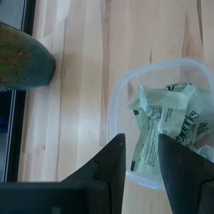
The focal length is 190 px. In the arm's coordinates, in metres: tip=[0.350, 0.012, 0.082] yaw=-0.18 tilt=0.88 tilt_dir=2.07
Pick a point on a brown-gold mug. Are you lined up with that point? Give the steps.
Brown-gold mug: pixel (4, 53)
Where the gripper would land if lowered straight down: (156, 145)
Offset right in the picture ≈ -0.203 m
Offset up in the picture ≈ 0.132 m
Picture right, in the arm's axes = (cos(yaw), sin(yaw)) = (cos(-0.18), sin(-0.18)) = (0.984, -0.179)
Picture up, in the arm's axes = (-sin(yaw), cos(yaw)) = (0.179, 0.984)
Move = offset right · picture right + offset up · picture up = -0.203 · (0.984, -0.179) + 0.132 · (0.179, 0.984) = (-0.176, 0.166) m
New position = tip + move = (0.350, 0.012) + (-0.176, 0.166) = (0.174, 0.178) m
Distance to move = √((-0.176)² + 0.166²) = 0.242 m
Lined up (within 0.02 m)? 0.242 ≥ 0.02, so no
